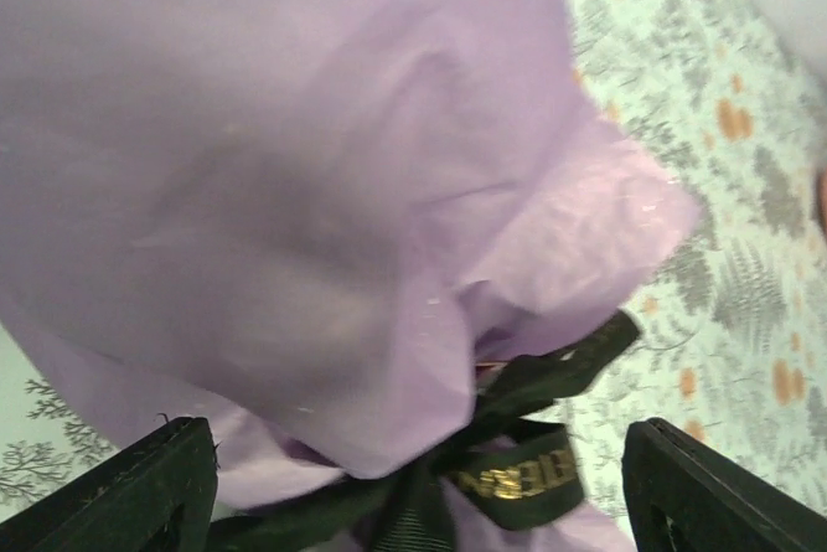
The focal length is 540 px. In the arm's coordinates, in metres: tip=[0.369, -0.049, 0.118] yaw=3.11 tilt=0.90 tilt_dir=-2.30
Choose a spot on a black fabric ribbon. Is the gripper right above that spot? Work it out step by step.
Black fabric ribbon: at (520, 480)
Spot straight below the gripper: (343, 433)
Error right in the picture ≈ 0.066 m
Error up in the picture ≈ -0.020 m
Picture right, in the arm's axes = (cos(yaw), sin(yaw)) = (cos(3.11), sin(3.11)) = (-1.000, 0.032)
Picture up, in the arm's axes = (-sin(yaw), cos(yaw)) = (-0.032, -1.000)
Move = error right · picture right + error up · picture up = 0.066 · (-1.000, 0.032) + (-0.020) · (-0.032, -1.000) = (-0.065, 0.022) m
Target = tip + move = (0.369, -0.049) + (-0.065, 0.022) = (0.304, -0.027) m
Distance to move = √((-0.065)² + 0.022²) = 0.069 m
Lined up (within 0.02 m)? 0.069 ≥ 0.02, so no
